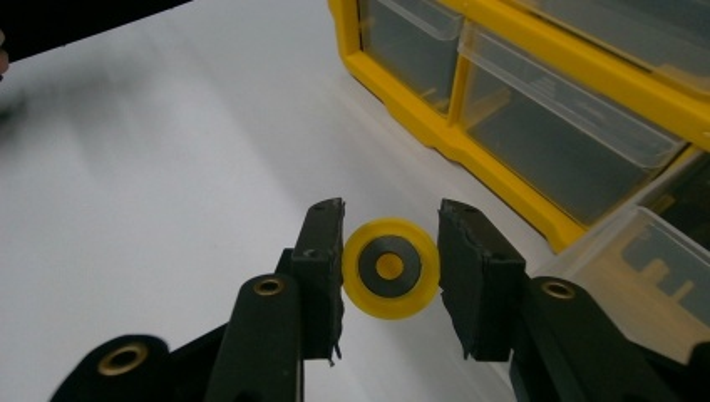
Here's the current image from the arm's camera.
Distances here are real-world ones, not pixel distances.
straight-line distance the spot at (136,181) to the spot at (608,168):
13 in
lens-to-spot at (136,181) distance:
12 in
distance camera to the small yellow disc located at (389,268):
3 in
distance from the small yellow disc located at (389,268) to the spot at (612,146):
5 in
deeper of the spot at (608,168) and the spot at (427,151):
the spot at (427,151)
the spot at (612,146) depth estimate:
6 in
